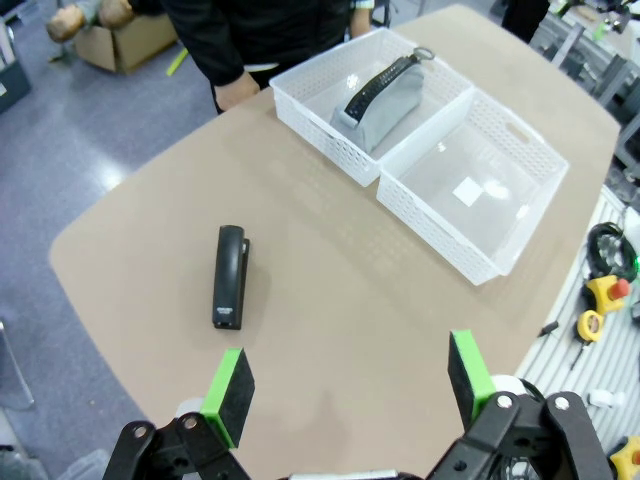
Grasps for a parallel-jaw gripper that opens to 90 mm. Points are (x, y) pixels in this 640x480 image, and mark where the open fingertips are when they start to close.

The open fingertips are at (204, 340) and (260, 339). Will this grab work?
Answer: No

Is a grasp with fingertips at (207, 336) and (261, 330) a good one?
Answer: No

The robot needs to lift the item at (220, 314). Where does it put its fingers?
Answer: [[210, 279], [251, 281]]

